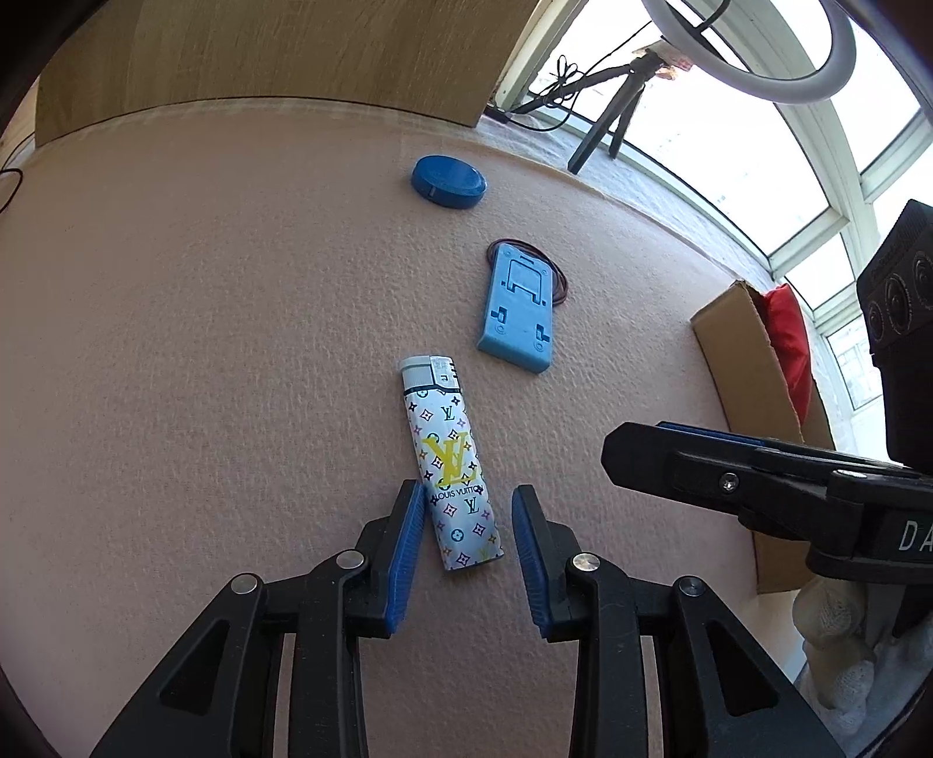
Input: Is the lighter less wide than 2 in? Reply YES or NO.
Output: YES.
Input: On the image's horizontal axis, does the cardboard box seen at (x=752, y=373) fall left or right of the lighter?
Output: right
Input: is the cardboard box seen at (x=752, y=373) closer to the camera than the lighter or farther? one word please
Output: farther
